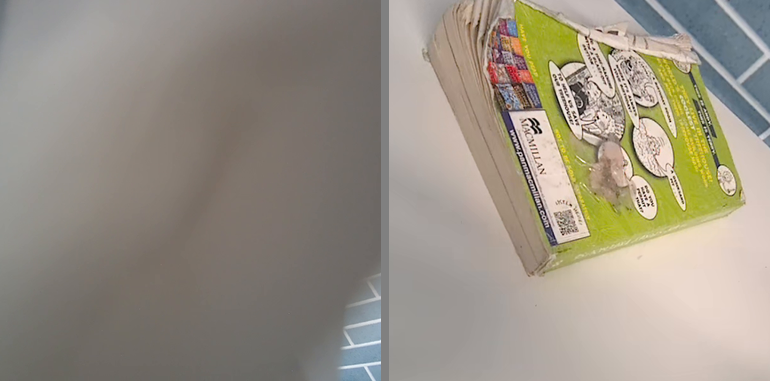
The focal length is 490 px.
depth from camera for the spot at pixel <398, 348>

Roughly 21.2 centimetres.

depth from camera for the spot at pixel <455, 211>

Roughly 26.0 centimetres.

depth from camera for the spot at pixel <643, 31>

Roughly 44.1 centimetres.

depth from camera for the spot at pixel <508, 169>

Roughly 25.7 centimetres.

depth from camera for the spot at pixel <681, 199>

Roughly 31.8 centimetres.

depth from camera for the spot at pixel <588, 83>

Roughly 30.1 centimetres.

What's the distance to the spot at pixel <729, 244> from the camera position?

Roughly 37.6 centimetres.

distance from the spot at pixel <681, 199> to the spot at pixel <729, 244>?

Roughly 8.4 centimetres.

